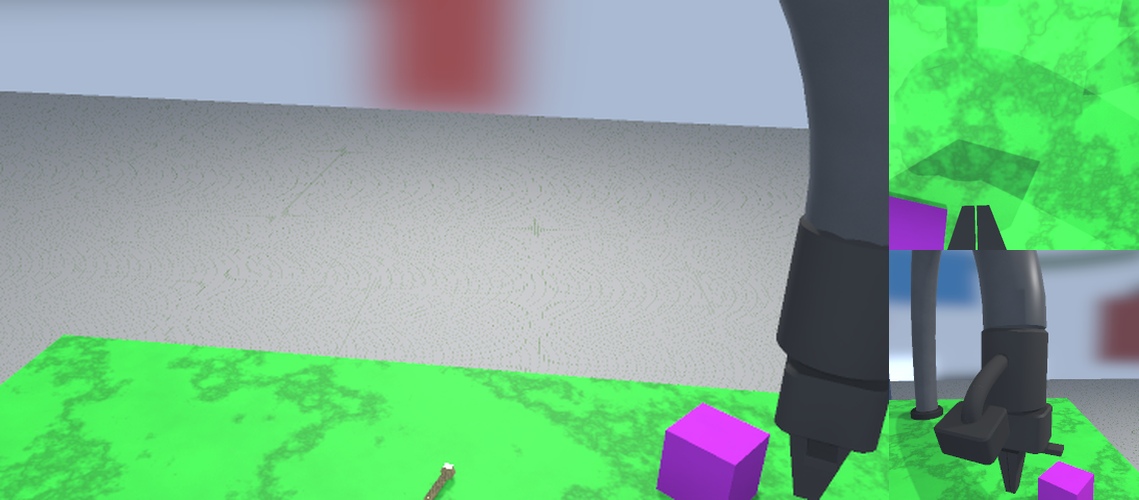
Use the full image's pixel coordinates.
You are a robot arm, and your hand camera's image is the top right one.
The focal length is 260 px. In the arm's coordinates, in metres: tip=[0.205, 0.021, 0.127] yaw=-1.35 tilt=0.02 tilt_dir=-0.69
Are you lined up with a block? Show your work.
Block: pixel (890, 246)
Spot straight below the gripper: (972, 151)
Error right in the picture ≈ -0.043 m
Error up in the picture ≈ -0.032 m
Picture right, in the arm's axes = (cos(yaw), sin(yaw)) = (cos(-1.35), sin(-1.35)) = (0.219, -0.976)
Picture up, in the arm's axes = (-sin(yaw), cos(yaw)) = (0.976, 0.219)
Move = error right × picture right + error up × picture up = -0.043 × (0.219, -0.976) + (-0.032) × (0.976, 0.219) = (-0.041, 0.035) m
New position = tip + move = (0.205, 0.021) + (-0.041, 0.035) = (0.164, 0.056) m
Distance to move = √((-0.041)² + 0.035²) = 0.054 m
Lined up (within 0.02 m)? 0.054 ≥ 0.02, so no
